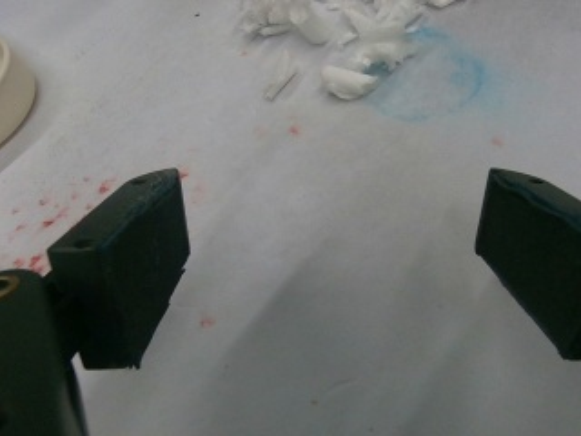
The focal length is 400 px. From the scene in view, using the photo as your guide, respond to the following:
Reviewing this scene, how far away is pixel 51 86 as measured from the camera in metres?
0.198

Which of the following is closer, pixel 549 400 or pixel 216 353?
pixel 549 400

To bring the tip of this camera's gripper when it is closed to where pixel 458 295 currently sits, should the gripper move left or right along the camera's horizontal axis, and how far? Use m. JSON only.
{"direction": "right", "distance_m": 0.036}

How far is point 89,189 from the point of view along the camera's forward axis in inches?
6.25

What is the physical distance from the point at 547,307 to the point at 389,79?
0.104 m

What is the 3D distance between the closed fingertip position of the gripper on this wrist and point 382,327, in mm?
38

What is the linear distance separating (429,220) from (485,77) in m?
0.063

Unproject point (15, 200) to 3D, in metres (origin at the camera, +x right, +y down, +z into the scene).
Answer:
(-0.111, -0.007, 0.165)

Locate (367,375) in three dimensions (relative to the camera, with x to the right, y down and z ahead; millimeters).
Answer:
(21, 42, 104)

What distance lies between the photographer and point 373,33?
0.149 m

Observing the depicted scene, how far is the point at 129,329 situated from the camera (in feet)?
0.257

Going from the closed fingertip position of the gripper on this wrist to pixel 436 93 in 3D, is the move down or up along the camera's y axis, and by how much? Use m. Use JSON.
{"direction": "up", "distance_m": 0.041}

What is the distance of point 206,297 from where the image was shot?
0.412 feet

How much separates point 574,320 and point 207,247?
10.3 cm

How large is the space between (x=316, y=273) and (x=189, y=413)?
0.173 ft

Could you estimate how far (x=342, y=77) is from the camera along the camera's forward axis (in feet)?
0.479

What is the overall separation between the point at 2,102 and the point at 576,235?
21.2 centimetres

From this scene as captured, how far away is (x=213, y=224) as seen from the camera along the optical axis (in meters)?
0.137

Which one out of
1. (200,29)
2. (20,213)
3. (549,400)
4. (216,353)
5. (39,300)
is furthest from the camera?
(200,29)

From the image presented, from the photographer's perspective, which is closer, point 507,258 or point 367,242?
point 507,258

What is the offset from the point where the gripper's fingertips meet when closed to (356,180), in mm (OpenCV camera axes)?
(12, -8, 25)

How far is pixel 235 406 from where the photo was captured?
108 millimetres

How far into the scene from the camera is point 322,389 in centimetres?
10.5

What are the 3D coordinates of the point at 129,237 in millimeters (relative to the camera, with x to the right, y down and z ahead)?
(-31, 4, 79)

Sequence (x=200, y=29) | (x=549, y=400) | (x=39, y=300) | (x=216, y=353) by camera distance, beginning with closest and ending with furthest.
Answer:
1. (x=39, y=300)
2. (x=549, y=400)
3. (x=216, y=353)
4. (x=200, y=29)

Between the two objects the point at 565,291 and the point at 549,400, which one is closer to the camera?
the point at 565,291

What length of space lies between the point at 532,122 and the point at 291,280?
0.096m
